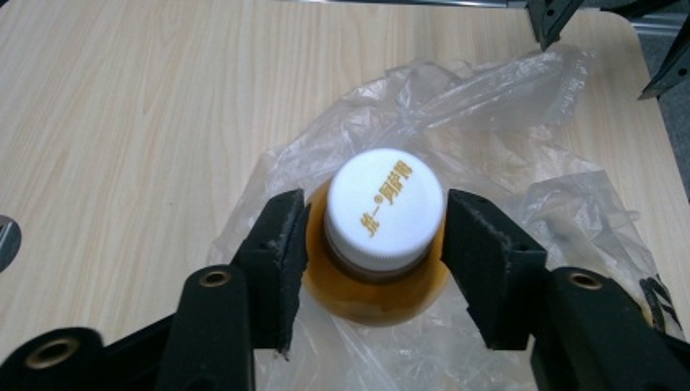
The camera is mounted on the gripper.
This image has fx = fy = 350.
- What's the distance between the white cap seen at (386,206) and the spot at pixel (586,220)? (in inches) Round it.
- 7 in
- Along the viewing direction, how far away is the white cap seen at (386,206)? (in inches) Round it.
- 3 in
- Which lies at a shorter distance from the camera: the spot at pixel (477,243) or the spot at pixel (38,173)?
- The spot at pixel (477,243)
- The spot at pixel (646,56) vs the spot at pixel (568,124), which is nearer the lens?
- The spot at pixel (568,124)
- What is the distance between the spot at pixel (101,74) and the spot at pixel (26,276), measured point to point? (in inches) Round it.
- 7 in
- Depth reading at the spot at pixel (586,220)? (in inches) Round it.
- 8 in
- Would you say the spot at pixel (26,276) or the spot at pixel (101,74) is farther from the camera?
- The spot at pixel (101,74)
